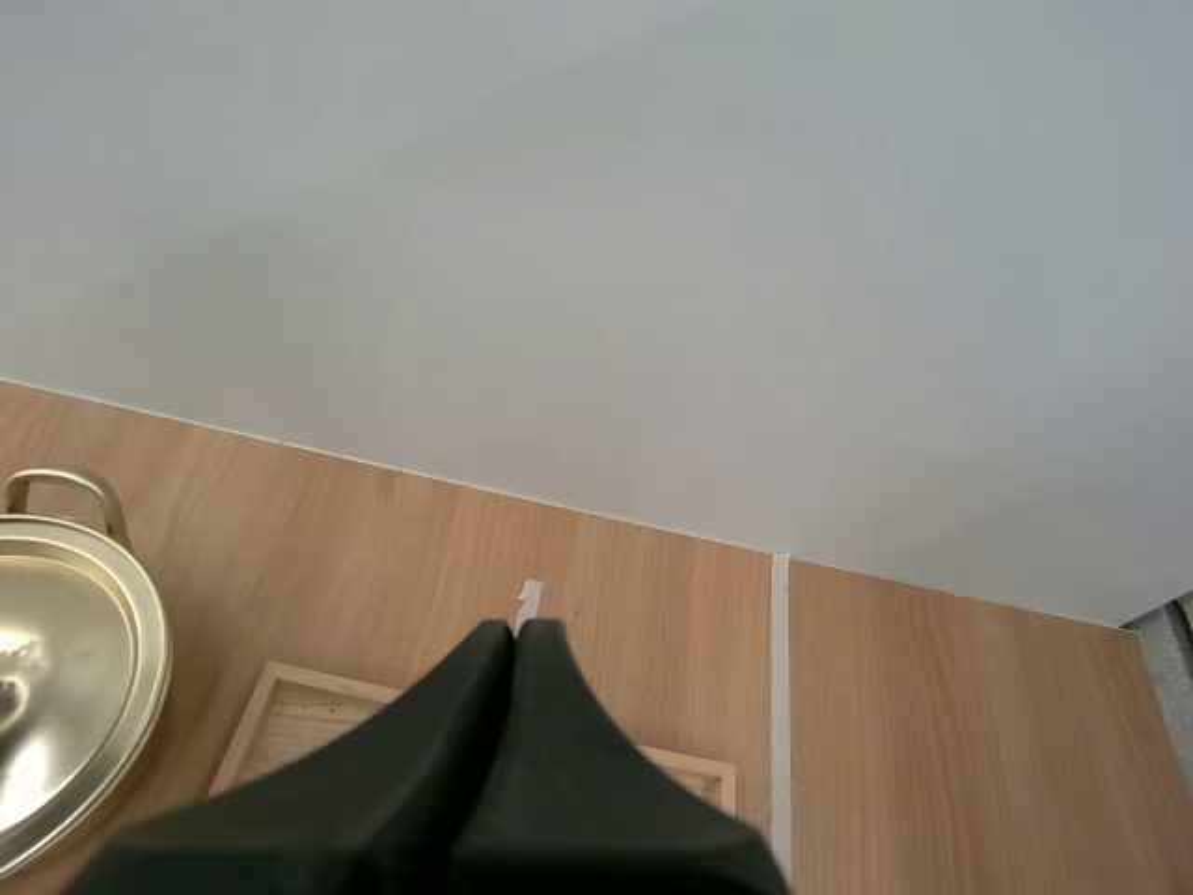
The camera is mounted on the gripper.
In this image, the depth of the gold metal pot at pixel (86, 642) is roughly 332 mm.
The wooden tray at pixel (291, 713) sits 386 mm from the camera.
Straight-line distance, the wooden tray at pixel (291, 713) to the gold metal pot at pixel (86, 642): 104 mm.
